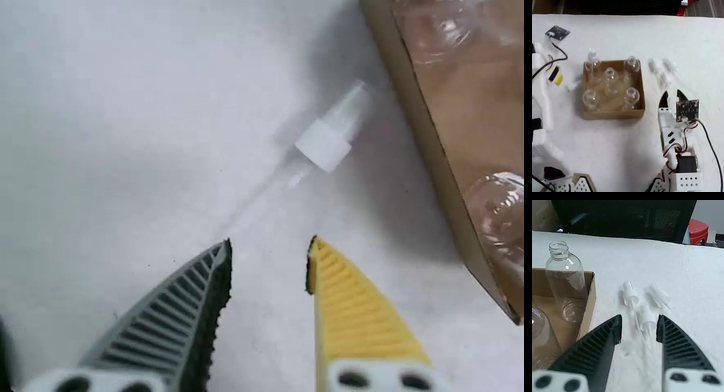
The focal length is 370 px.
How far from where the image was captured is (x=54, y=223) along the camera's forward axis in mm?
191

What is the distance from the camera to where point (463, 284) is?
0.616 feet

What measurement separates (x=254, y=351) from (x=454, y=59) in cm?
17.5

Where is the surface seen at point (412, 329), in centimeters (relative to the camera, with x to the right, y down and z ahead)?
(8.4, 7.3, 19.9)

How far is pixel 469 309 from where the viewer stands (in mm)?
193

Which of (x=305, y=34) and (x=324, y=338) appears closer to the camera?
(x=324, y=338)

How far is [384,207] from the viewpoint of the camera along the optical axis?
175 millimetres

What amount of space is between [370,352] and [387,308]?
17mm

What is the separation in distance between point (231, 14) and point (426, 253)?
142 millimetres

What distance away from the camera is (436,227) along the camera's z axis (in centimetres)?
17.8

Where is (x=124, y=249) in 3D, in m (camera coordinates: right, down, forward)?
(-0.068, 0.030, 0.194)

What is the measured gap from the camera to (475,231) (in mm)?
151

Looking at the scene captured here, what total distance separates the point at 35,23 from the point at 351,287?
0.164 m

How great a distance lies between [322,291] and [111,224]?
0.404 ft

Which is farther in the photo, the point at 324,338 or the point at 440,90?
the point at 440,90

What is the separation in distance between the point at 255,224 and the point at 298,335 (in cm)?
7.0

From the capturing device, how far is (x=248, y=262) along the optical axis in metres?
0.191

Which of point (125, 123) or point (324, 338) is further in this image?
point (125, 123)

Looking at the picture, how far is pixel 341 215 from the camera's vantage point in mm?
178

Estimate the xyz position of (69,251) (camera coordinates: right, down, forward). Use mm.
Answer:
(-98, 31, 196)

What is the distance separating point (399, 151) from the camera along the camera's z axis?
0.166 metres
